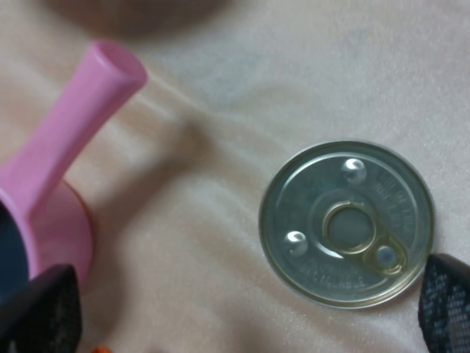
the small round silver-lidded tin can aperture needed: 0.06 metres
